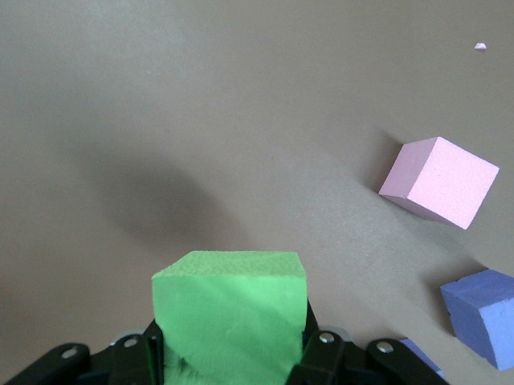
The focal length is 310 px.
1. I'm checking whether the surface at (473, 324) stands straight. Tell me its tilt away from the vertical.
3 degrees.
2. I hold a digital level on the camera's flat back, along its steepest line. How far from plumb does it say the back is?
89 degrees.
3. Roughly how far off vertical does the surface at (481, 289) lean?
3 degrees.
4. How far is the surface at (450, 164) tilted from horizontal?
1 degree.
